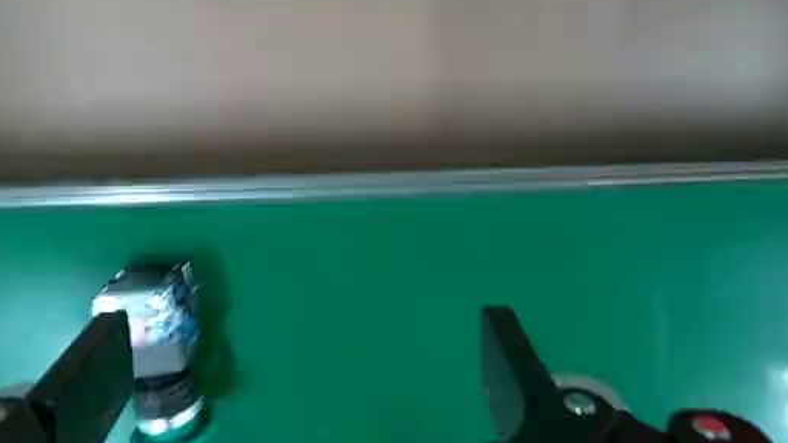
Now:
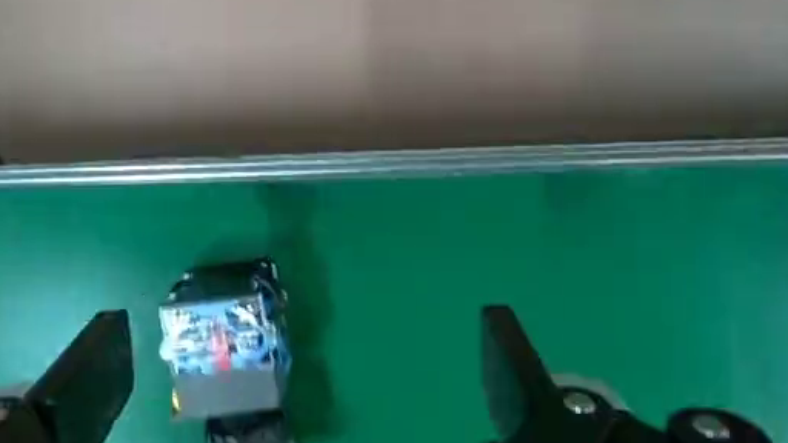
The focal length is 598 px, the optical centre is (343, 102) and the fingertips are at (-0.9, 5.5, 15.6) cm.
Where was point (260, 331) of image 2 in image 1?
[168, 315]
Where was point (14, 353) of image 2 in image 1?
out of view
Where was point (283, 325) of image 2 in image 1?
[192, 310]
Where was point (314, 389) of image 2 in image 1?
[221, 359]
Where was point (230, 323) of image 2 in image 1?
[145, 310]
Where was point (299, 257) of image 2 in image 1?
[207, 259]
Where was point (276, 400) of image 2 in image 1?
[182, 366]
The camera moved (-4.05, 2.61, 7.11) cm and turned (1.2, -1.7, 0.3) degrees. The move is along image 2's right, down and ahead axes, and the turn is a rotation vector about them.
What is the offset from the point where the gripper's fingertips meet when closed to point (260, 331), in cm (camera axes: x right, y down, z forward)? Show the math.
Same point in image 1: (168, 315)
Lens distortion: small
With the camera's turn undone = (168, 315) rotated by (-1.2, 1.7, -0.3) degrees = (187, 328)
Shift in x = 187 - 260 = -73 px
Pixels from centre = 187 - 343 = -156 px
Depth = (focal length × move right - pixels from centre × move ahead) / shift = (598 × (-4.05) - (-156) × 7.11) / (-73) = (-2421.9 - (-1109.16)) / (-73) = -1312.74 / (-73) = 18.0 cm
Right of the camera = (x - centre x) × depth / focal length = (260 - 343) × 18.0 / 598 = -2.5 cm
Down from the camera = (y - centre y) × depth / focal length = (331 - 102) × 18.0 / 598 = 6.9 cm
Offset = (right, down, depth) - fingertips = (-2.5, 6.9, 18.0) - (-0.9, 5.5, 15.6) = (-1.6, 1.4, 2.4) cm
Is that point where the fingertips would close? no
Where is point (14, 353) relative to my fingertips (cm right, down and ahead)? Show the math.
Same point in image 1: out of view, so can't triangulate
Depth by eye ≈ 21.8 cm
Right of the camera = (x - centre x) × depth / focal length = (14 - 343) × 21.8 / 598 = -12.0 cm
Down from the camera = (y - centre y) × depth / focal length = (353 - 102) × 21.8 / 598 = 9.2 cm
Offset = (right, down, depth) - fingertips = (-12.0, 9.2, 21.8) - (-0.9, 5.5, 15.6) = (-11.1, 3.7, 6.2) cm
Is that point where the fingertips would close? no
